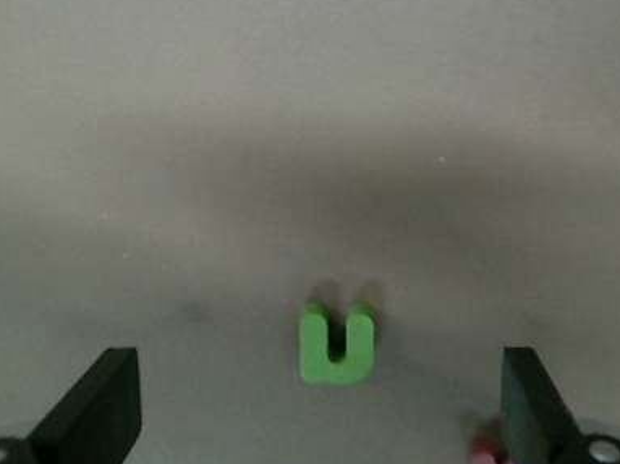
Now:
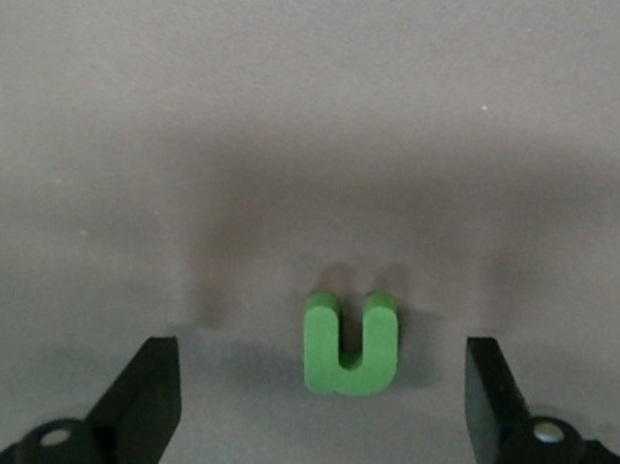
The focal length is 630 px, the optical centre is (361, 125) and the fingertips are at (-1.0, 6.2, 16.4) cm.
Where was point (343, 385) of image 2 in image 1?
[332, 374]
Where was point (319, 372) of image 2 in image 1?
[312, 362]
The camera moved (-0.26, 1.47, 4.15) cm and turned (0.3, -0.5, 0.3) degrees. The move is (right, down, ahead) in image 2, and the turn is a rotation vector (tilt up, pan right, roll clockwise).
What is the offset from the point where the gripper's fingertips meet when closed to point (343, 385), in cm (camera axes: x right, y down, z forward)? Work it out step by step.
In image 1: (332, 374)
Lens distortion: small
With the camera's turn undone = (332, 374) rotated by (-0.3, 0.5, -0.3) degrees = (339, 378)
Disparity in y = 378 - 385 = -7 px, too small to triangulate
Depth by eye ≈ 15.6 cm
Right of the camera = (x - centre x) · depth / focal length = (343 - 361) · 15.6 / 630 = -0.4 cm
Down from the camera = (y - centre y) · depth / focal length = (385 - 125) · 15.6 / 630 = 6.4 cm
From the fingertips = (right, down, depth) - fingertips = (-0.4, 6.4, 15.6) - (-1.0, 6.2, 16.4) = (0.6, 0.2, -0.8) cm
Between the fingers? yes
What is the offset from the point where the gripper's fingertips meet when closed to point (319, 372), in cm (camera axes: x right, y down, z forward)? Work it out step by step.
In image 1: (312, 362)
Lens distortion: small
With the camera's turn undone = (312, 362) rotated by (-0.3, 0.5, -0.3) degrees = (319, 366)
Disparity in y = 366 - 372 = -6 px, too small to triangulate
Depth by eye ≈ 15.5 cm
Right of the camera = (x - centre x) · depth / focal length = (319 - 361) · 15.5 / 630 = -1.0 cm
Down from the camera = (y - centre y) · depth / focal length = (372 - 125) · 15.5 / 630 = 6.1 cm
From the fingertips = (right, down, depth) - fingertips = (-1.0, 6.1, 15.5) - (-1.0, 6.2, 16.4) = (0.0, -0.1, -0.9) cm
Between the fingers? yes
